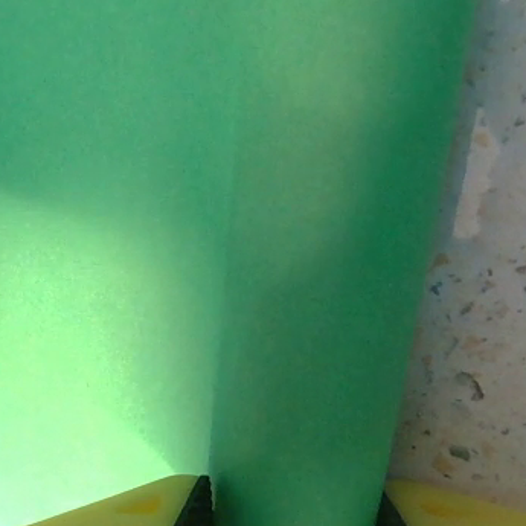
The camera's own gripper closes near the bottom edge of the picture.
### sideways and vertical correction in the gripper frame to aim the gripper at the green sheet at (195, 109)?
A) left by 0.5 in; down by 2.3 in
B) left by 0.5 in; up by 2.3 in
B

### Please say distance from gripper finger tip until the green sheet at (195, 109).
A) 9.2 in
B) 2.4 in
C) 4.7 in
B

